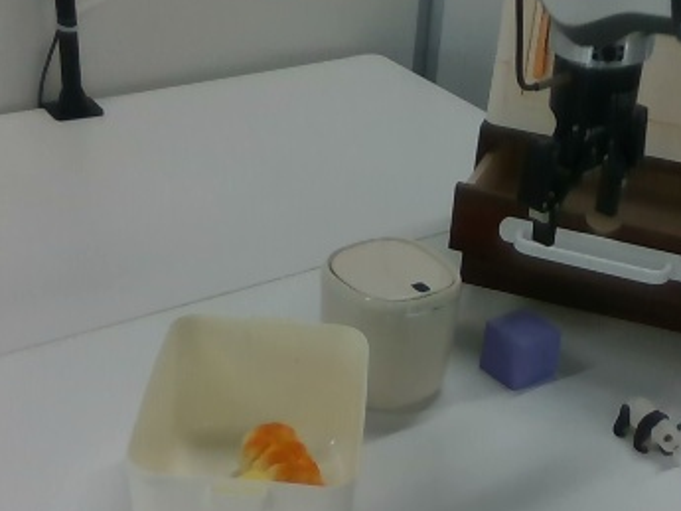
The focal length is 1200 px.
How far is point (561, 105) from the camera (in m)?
1.014
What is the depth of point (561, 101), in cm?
101.3
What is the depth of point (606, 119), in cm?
100.6
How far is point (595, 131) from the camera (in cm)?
104.0
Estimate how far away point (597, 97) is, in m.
0.995
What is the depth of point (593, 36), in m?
0.844
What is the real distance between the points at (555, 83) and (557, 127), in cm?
3.6
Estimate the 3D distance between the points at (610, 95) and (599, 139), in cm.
6.1
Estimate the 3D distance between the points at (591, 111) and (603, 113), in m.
0.010
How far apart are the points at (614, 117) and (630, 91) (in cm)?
2.4
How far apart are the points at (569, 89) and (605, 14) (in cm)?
18.3
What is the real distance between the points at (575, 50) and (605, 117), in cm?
6.4
